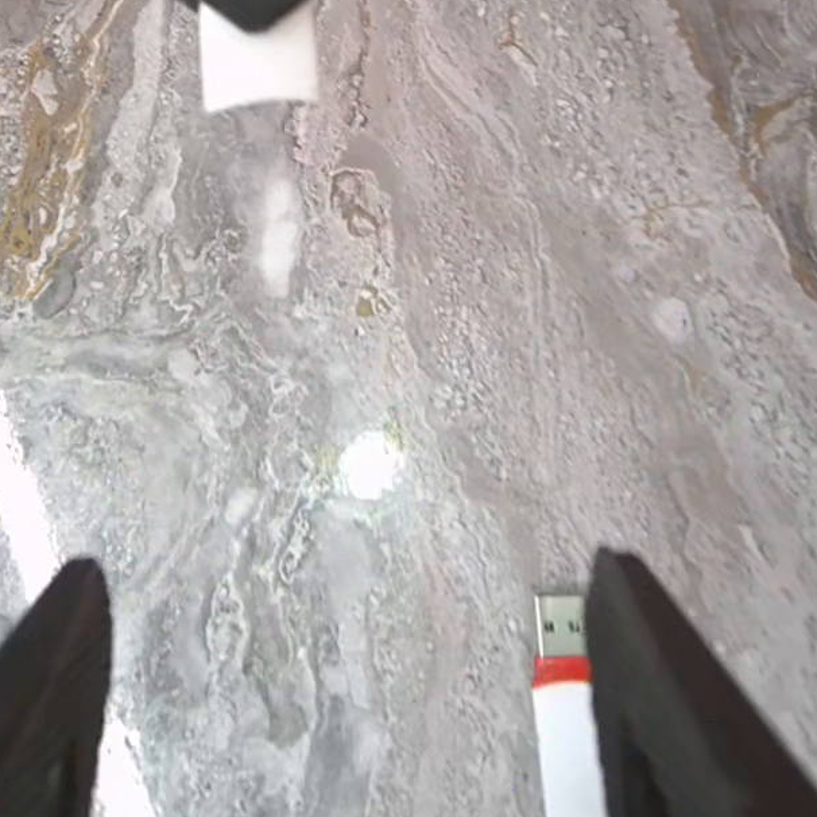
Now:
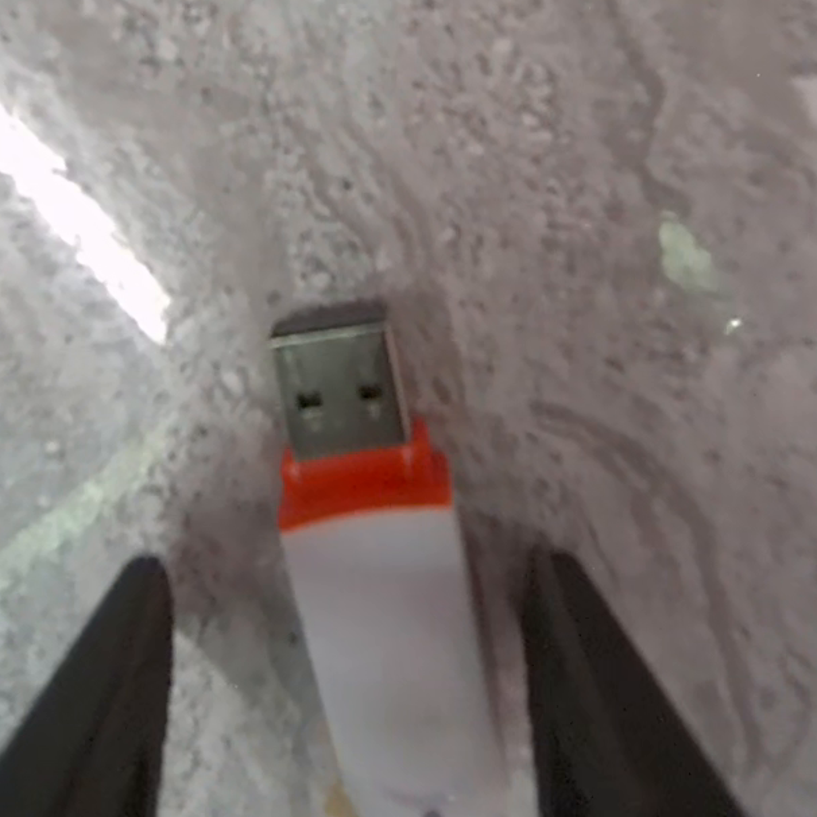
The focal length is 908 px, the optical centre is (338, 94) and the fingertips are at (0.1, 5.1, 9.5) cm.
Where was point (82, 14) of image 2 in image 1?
[474, 455]
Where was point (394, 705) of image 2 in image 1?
[576, 797]
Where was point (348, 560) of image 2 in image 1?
[559, 709]
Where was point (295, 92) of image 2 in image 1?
[550, 499]
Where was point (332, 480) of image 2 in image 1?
[556, 666]
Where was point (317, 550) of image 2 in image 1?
[548, 699]
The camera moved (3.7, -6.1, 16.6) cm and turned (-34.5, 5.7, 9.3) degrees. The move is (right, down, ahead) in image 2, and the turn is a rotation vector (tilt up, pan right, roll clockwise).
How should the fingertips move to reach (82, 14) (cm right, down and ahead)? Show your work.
Same point in image 1: (474, 455)
Lens distortion: small
With the camera's turn undone = (474, 455) rotated by (34.5, -5.7, -9.3) degrees = (386, -130)
Shift in x = 386 - 82 = 304 px
Pixels from centre = 386 - 338 = 48 px
Depth = (focal length · move right - pixels from centre · move ahead) / shift = (908 · 3.7 - 48 · 16.6) / 304 = (3359.6 - 796.8) / 304 = 2562.8 / 304 = 8.4 cm
Right of the camera = (x - centre x) · depth / focal length = (82 - 338) · 8.4 / 908 = -2.4 cm
Down from the camera = (y - centre y) · depth / focal length = (14 - 94) · 8.4 / 908 = -0.7 cm
Offset = (right, down, depth) - fingertips = (-2.4, -0.7, 8.4) - (0.1, 5.1, 9.5) = (-2.5, -5.8, -1.1) cm
Between the fingers? no
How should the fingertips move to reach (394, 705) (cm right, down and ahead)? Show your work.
Same point in image 1: (576, 797)
Lens distortion: small
With the camera's turn undone = (576, 797) rotated by (34.5, -5.7, -9.3) degrees = (489, 113)
Shift in y = 113 - 705 = -592 px
Pixels from centre = 113 - 94 = 19 px
Depth = (focal length · move down - pixels from centre · move ahead) / shift = (908 · (-6.1) - 19 · 16.6) / (-592) = (-5538.8 - 315.4) / (-592) = -5854.2 / (-592) = 9.9 cm
Right of the camera ≈ 0.6 cm
Down from the camera ≈ 6.2 cm
Offset = (right, down, depth) - fingertips = (0.6, 6.2, 9.9) - (0.1, 5.1, 9.5) = (0.5, 1.1, 0.4) cm
Between the fingers? maybe
